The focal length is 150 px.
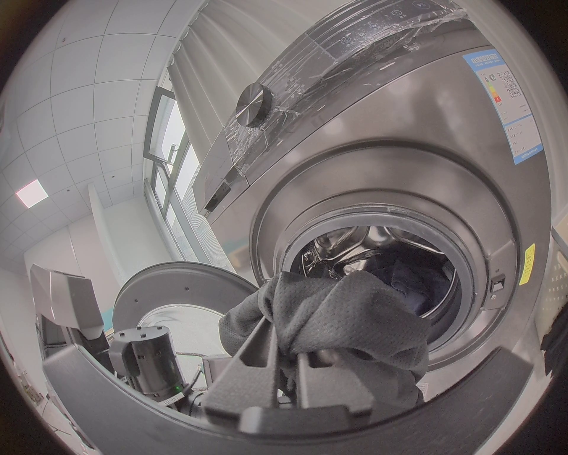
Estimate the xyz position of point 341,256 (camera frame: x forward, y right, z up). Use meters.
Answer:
(0.529, 0.207, -0.104)

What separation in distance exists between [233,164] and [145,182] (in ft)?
13.858

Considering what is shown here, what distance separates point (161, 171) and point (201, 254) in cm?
171.0

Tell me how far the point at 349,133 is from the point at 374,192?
66 millimetres

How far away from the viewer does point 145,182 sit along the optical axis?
2787mm

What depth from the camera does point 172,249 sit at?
2.943 metres

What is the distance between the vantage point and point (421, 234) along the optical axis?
12.6 centimetres

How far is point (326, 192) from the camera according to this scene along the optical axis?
180 mm

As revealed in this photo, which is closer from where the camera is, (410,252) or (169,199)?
(410,252)

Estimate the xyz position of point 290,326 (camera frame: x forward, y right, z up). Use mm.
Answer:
(63, 3, -45)

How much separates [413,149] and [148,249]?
414.1 cm

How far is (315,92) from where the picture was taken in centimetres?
12.3

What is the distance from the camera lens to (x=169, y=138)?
183.3 cm

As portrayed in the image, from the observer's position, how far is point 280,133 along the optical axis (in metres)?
0.166

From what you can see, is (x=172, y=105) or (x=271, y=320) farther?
(x=172, y=105)

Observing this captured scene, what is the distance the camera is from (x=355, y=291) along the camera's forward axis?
0.207 ft

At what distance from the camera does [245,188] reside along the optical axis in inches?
9.38

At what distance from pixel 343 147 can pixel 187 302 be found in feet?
1.188

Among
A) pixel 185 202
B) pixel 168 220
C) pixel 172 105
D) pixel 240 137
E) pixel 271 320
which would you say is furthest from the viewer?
pixel 168 220

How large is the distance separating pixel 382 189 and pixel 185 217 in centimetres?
298.4

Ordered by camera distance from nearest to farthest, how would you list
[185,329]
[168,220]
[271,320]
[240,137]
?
[271,320] → [240,137] → [185,329] → [168,220]

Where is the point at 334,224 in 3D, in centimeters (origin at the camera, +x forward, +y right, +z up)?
(18.2, 6.1, 0.3)

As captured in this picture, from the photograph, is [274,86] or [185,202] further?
[185,202]
